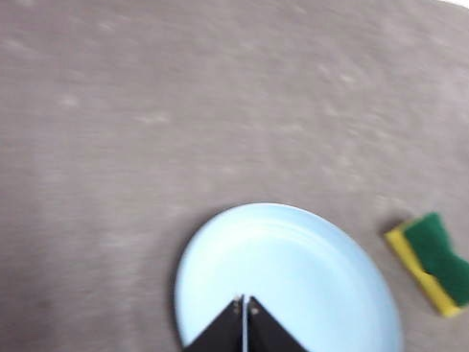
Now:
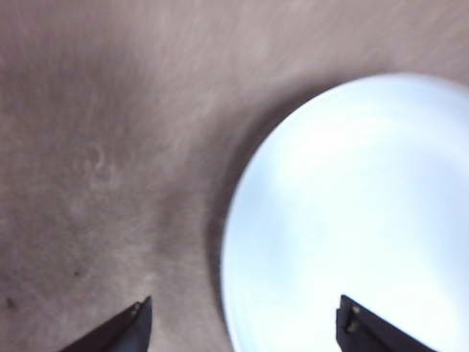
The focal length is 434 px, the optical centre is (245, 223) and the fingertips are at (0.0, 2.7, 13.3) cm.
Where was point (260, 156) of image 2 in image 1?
[204, 232]
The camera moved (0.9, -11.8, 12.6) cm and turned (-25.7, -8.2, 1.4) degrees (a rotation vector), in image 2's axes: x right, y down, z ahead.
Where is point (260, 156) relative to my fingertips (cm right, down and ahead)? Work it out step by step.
In image 1: (204, 232)
Lens distortion: small
Without the rotation = (204, 232) rotated by (25.7, 8.2, -1.4) degrees = (264, 25)
Parallax in y = 25 - 156 = -131 px
Pixels from centre = 25 - 223 = -198 px
Depth = (focal length × move down - pixels from centre × move ahead) / parallax = (434 × (-11.8) - (-198) × 12.6) / (-131) = (-5121.2 - (-2494.8)) / (-131) = -2626.4 / (-131) = 20.0 cm
Right of the camera = (x - centre x) × depth / focal length = (260 - 245) × 20.0 / 434 = 0.7 cm
Down from the camera = (y - centre y) × depth / focal length = (156 - 223) × 20.0 / 434 = -3.1 cm
Offset = (right, down, depth) - fingertips = (0.7, -3.1, 20.0) - (0.0, 2.7, 13.3) = (0.7, -5.8, 6.7) cm
Would the fingertips close on that exact spot? no
